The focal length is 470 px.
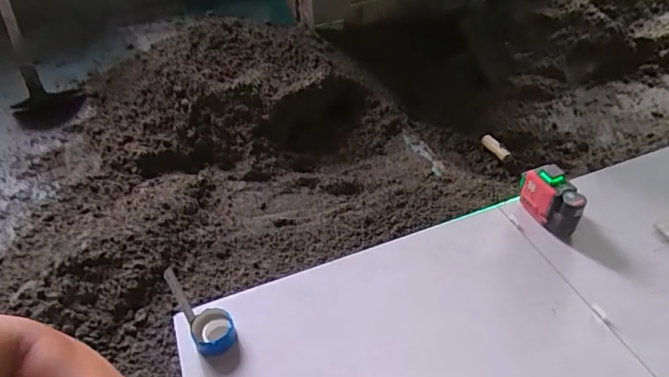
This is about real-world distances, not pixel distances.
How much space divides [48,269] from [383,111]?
36.56 inches

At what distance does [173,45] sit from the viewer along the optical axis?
1.410 meters

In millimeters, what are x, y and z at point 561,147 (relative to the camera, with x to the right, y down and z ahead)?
(667, -122, 1370)

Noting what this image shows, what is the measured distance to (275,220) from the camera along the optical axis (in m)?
1.157

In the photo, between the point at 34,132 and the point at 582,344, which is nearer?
the point at 582,344

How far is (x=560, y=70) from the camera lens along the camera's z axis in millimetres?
1641

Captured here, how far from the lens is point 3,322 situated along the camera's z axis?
349 mm

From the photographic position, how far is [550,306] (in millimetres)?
895

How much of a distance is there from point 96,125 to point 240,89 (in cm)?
48.1

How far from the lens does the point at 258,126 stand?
4.137 ft

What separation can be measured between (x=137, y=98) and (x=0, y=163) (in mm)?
430

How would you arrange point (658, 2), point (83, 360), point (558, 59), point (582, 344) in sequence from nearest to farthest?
point (83, 360)
point (582, 344)
point (558, 59)
point (658, 2)

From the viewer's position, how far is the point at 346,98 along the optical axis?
4.515 feet

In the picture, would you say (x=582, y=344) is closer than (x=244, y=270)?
Yes

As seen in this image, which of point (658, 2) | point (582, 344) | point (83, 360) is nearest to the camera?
point (83, 360)

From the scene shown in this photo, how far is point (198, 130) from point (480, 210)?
76.4 cm

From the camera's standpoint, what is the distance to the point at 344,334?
0.867 meters

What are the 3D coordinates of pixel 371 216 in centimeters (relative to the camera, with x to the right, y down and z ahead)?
(8.6, 6.5, 108.0)

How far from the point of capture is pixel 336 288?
92.5cm

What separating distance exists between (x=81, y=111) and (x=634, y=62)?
189.1 cm

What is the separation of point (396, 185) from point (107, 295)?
692 millimetres

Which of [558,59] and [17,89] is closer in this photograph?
[17,89]

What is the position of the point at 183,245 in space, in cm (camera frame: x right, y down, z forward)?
(-32.8, 12.4, 100.9)
